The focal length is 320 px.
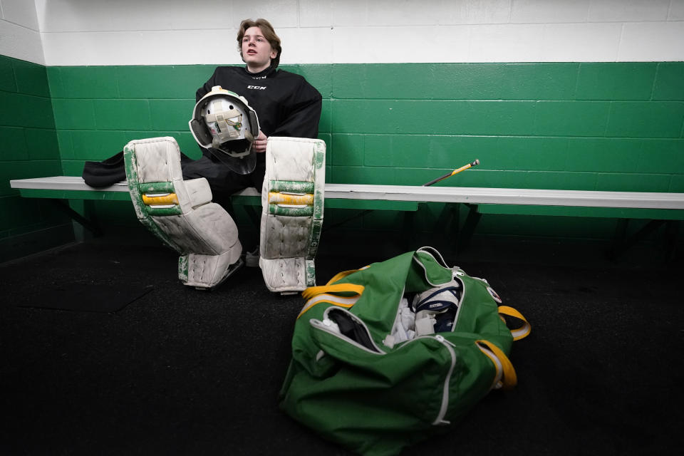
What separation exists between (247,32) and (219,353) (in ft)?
4.99

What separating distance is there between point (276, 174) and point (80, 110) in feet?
5.93

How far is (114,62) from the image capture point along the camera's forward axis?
206 cm

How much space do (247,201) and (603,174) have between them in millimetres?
2121

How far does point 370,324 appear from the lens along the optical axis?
3.16 ft

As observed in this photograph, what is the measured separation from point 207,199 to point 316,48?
3.82ft

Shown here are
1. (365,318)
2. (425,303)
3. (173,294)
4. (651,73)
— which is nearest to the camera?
(365,318)

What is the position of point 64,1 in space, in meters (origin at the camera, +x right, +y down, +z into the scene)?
(-1.77, -1.44, 2.01)

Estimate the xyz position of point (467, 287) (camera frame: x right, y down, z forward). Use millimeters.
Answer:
(453, 214, 1137)

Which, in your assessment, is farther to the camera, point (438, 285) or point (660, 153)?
point (660, 153)

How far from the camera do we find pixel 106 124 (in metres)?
2.15

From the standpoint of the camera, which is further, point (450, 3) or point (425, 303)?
point (450, 3)

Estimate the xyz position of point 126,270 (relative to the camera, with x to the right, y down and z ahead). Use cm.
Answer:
(-125, 25, 183)

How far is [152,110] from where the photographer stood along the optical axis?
2090 mm

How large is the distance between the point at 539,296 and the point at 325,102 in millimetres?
1621

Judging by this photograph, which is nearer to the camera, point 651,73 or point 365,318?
point 365,318

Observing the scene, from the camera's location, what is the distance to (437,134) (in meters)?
1.98

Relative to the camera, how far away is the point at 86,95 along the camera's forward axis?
2.12m

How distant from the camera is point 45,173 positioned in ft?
7.00

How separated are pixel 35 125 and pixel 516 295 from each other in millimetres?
3076

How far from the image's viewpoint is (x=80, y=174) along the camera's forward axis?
2.24 m

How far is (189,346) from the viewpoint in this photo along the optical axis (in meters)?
1.12

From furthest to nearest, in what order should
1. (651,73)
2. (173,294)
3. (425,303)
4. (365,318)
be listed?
(651,73)
(173,294)
(425,303)
(365,318)
